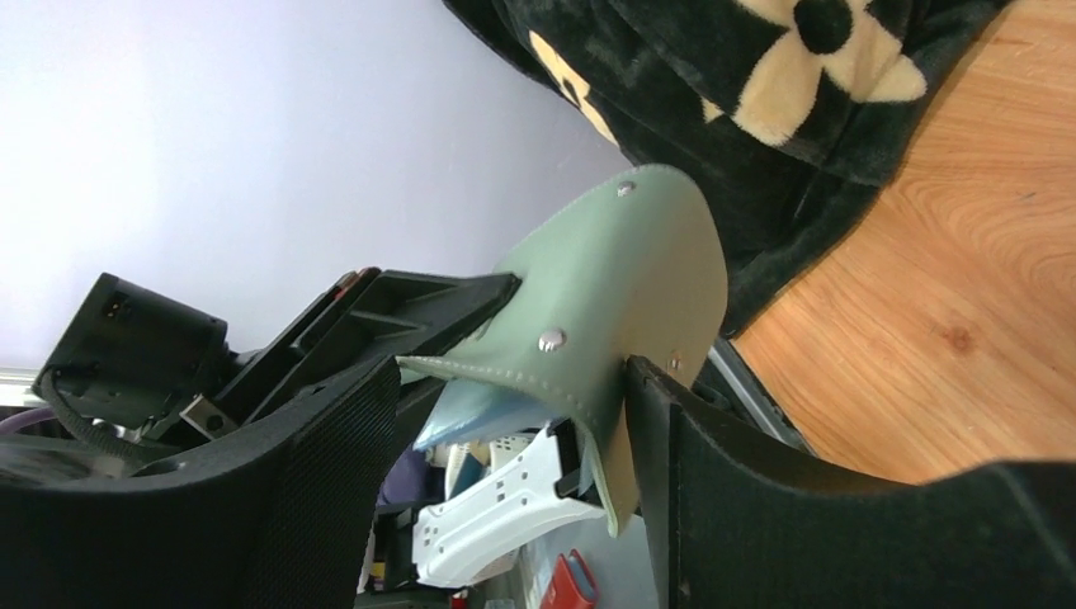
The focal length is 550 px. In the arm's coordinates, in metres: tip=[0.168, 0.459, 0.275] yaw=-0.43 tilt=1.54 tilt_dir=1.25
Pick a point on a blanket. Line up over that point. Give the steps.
Blanket: pixel (764, 94)
Spot straight below the gripper: right of the picture
Gap right in the picture ≈ -0.005 m
Gap up in the picture ≈ 0.195 m
Picture right, in the arm's axes = (cos(yaw), sin(yaw)) = (cos(-0.43), sin(-0.43)) = (0.909, -0.417)
Picture up, in the arm's axes = (-sin(yaw), cos(yaw)) = (0.417, 0.909)
Move = gap right · picture right + gap up · picture up = -0.005 · (0.909, -0.417) + 0.195 · (0.417, 0.909) = (0.077, 0.179) m
New position = tip + move = (0.168, 0.459) + (0.077, 0.179) = (0.245, 0.638) m
Length of the move = √(0.077² + 0.179²) = 0.195 m
Lined up before moving (within 0.02 m)? 0.195 ≥ 0.02, so no
